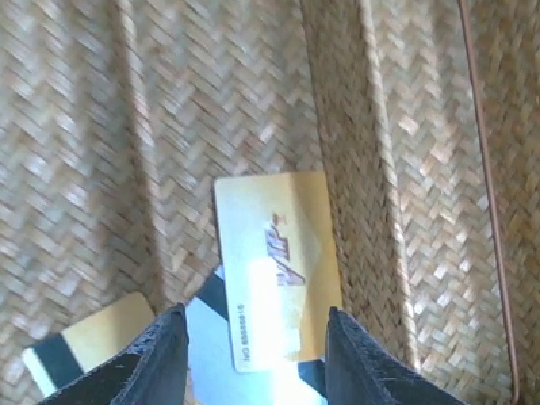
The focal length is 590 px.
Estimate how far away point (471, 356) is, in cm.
29.1
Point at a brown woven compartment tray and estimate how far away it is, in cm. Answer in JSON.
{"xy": [98, 65], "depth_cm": 24.1}
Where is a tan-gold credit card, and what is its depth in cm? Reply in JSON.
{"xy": [274, 210], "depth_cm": 26.1}
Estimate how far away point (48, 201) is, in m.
0.237
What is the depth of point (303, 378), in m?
0.266
